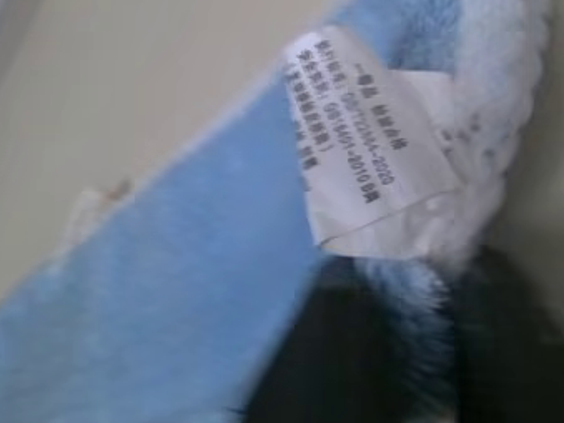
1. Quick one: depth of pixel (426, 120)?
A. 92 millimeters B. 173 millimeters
A
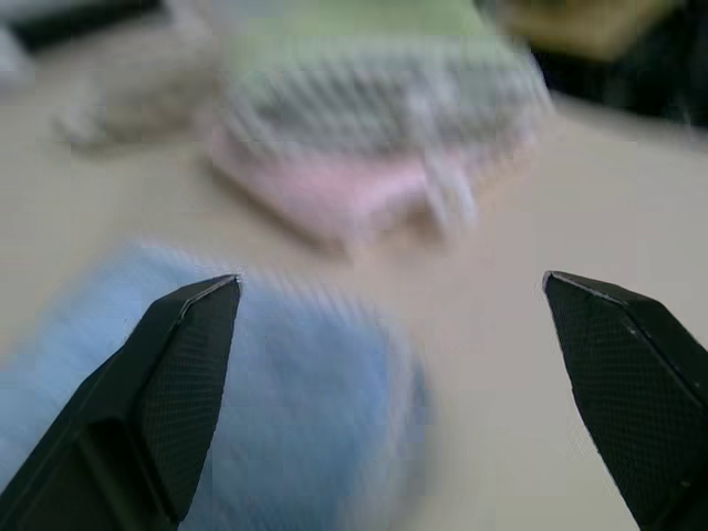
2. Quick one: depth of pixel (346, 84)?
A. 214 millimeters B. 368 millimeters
A
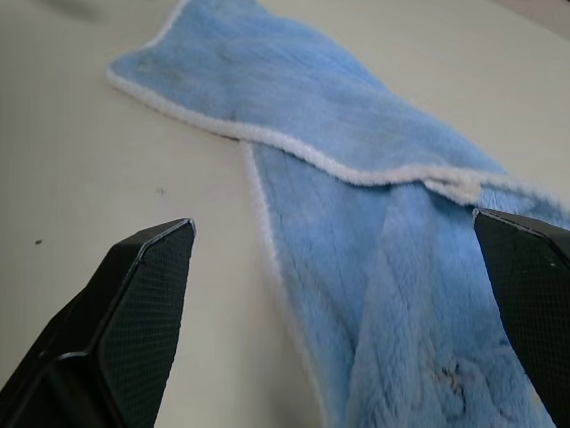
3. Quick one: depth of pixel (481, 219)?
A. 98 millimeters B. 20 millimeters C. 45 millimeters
A
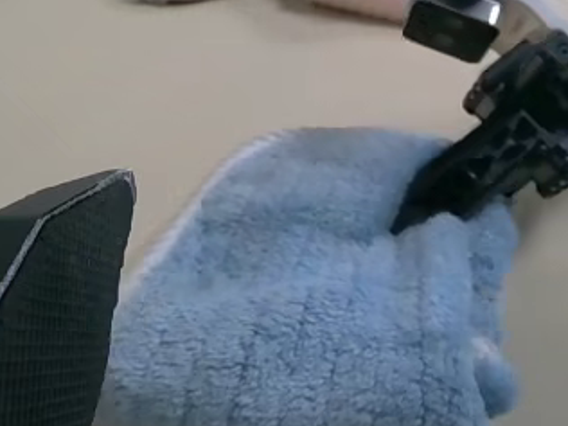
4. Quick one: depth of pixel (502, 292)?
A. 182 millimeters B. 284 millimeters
B
